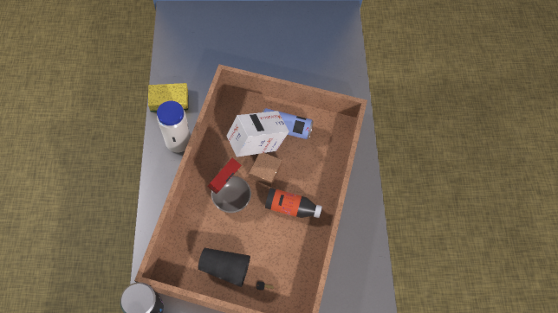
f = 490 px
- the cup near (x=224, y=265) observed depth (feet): 3.5
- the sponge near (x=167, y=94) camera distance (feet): 4.3
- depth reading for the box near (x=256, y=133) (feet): 3.8
